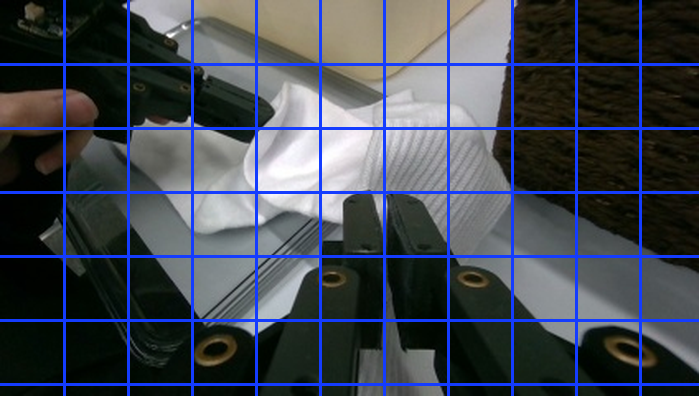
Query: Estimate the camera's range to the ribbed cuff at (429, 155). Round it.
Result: Roughly 13 cm
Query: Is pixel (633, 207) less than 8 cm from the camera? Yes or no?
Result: No
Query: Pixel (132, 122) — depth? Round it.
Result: Roughly 17 cm
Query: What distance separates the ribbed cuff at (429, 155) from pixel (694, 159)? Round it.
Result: Roughly 9 cm
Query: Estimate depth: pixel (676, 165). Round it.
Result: Roughly 13 cm
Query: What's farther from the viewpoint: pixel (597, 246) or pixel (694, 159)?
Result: Pixel (597, 246)
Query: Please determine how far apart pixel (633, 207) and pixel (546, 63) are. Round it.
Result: Roughly 7 cm
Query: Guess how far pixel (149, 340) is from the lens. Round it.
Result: Roughly 17 cm
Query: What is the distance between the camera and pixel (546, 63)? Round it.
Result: Roughly 13 cm
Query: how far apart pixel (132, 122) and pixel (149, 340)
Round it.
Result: Roughly 10 cm
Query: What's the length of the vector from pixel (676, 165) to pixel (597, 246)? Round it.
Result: Roughly 5 cm
